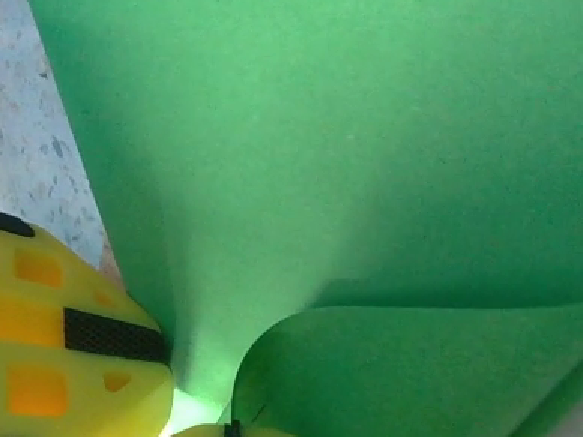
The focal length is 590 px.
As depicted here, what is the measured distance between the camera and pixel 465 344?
0.075 metres

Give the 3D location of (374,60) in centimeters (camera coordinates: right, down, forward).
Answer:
(1.1, -2.0, 7.8)

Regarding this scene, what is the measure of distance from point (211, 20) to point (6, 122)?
0.247ft

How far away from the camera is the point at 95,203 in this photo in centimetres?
12.4

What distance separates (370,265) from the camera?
8.5 cm

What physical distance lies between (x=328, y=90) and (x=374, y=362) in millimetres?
38

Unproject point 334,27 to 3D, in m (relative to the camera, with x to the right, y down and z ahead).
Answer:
(0.006, -0.025, 0.080)

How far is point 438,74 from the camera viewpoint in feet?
0.241

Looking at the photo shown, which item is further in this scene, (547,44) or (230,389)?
(230,389)

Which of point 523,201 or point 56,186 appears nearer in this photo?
point 523,201

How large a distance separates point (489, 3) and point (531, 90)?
1.1 cm

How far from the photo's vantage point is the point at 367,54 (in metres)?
0.078

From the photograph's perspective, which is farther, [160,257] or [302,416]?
[160,257]

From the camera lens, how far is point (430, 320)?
0.078 m

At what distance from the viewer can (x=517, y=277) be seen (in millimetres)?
73

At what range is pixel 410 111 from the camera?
0.251 ft

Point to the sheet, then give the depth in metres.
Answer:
(373, 95), 0.079 metres
